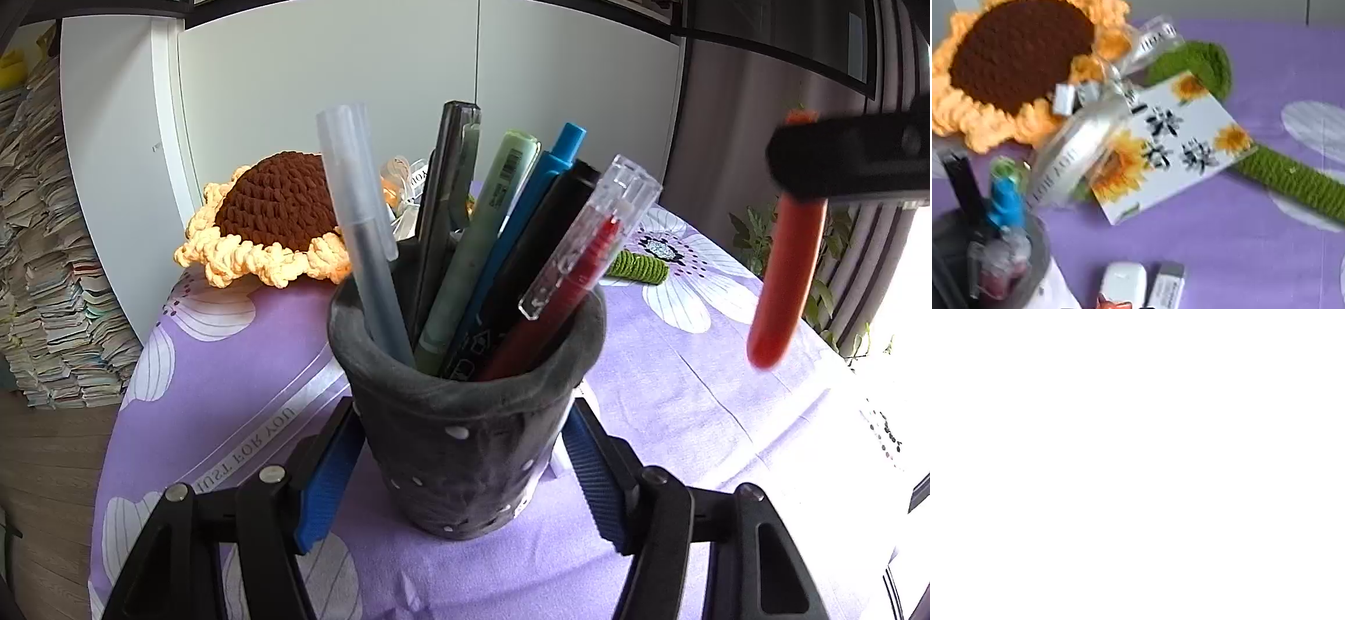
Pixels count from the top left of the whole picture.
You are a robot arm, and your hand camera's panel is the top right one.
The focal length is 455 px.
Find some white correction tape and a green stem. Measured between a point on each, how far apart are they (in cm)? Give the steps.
White correction tape: pixel (1126, 283), depth ≈ 25.3 cm
Green stem: pixel (1315, 188), depth ≈ 26.4 cm
Offset across the image ≈ 13.3 cm
Depth offset = 26.4 - 25.3 = 1.1 cm
Distance = √(offset across the image² + depth offset²) = √(13.3² + 1.1²) = 13.3 cm
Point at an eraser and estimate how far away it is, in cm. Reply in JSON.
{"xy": [1168, 290], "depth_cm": 25.4}
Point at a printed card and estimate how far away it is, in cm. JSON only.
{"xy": [1168, 151], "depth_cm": 29.6}
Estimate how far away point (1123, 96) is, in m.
0.30
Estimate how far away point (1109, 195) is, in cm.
28.7
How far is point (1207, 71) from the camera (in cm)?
36.3
